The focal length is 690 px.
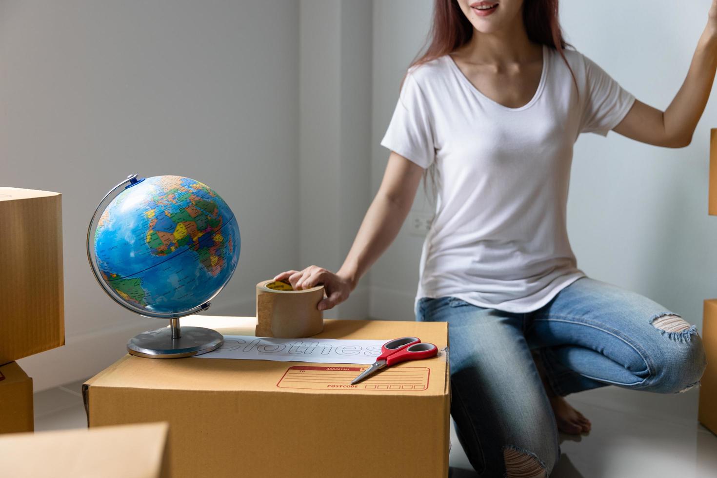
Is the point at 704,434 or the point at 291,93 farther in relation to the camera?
the point at 291,93

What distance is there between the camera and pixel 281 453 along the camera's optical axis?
0.91 m

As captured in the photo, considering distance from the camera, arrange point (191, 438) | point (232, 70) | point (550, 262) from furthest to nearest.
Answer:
point (232, 70) → point (550, 262) → point (191, 438)

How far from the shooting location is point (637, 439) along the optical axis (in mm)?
1655

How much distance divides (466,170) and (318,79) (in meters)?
1.20

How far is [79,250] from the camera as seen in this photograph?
1.97m

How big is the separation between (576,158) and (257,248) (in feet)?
3.73

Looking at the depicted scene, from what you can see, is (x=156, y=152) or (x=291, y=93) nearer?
(x=156, y=152)

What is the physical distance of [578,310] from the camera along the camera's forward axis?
1.47 meters

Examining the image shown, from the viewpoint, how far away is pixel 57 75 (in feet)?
6.09

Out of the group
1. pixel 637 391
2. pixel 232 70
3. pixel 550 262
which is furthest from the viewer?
pixel 232 70

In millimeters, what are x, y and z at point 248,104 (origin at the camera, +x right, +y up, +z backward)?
(-386, 471, -2416)

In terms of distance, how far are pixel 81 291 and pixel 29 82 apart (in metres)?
0.59

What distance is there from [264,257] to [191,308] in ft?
4.89

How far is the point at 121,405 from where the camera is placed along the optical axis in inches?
36.2

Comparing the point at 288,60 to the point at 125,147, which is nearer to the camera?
the point at 125,147

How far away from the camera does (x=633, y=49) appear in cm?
194

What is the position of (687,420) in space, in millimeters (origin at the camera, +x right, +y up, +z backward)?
(847, -468, -1784)

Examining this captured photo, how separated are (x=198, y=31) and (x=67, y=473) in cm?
199

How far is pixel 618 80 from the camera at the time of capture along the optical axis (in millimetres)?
1987

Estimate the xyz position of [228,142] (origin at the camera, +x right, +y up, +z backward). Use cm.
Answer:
(-44, 33, -236)

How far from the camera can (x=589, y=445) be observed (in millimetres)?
1606

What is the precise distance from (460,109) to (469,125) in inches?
1.9
